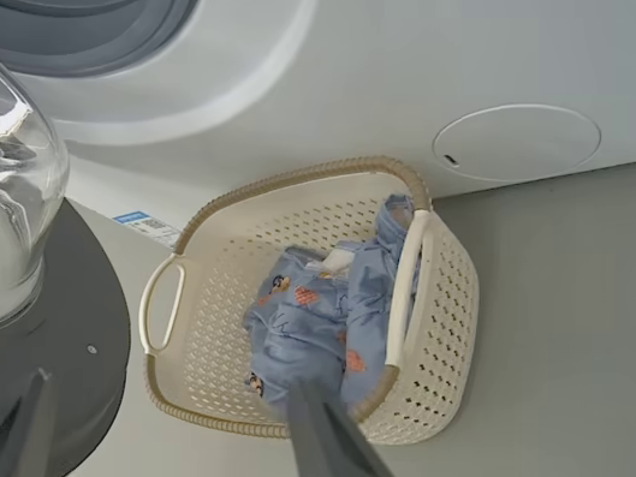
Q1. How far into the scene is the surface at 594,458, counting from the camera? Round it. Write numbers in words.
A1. Seventeen inches

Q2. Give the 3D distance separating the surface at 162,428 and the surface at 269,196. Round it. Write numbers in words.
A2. Thirteen inches

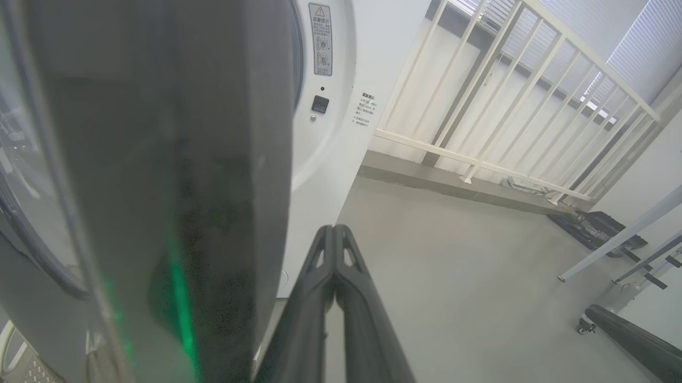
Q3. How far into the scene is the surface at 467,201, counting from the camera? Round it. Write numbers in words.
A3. Sixty-five inches

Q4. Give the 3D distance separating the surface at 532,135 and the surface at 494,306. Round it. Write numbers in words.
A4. Forty-five inches

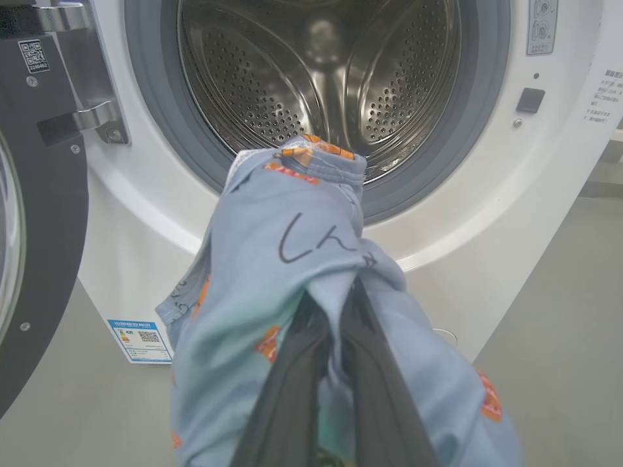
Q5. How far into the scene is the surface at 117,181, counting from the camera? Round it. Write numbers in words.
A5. Thirteen inches

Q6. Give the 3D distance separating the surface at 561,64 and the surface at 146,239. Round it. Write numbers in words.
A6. Eighteen inches

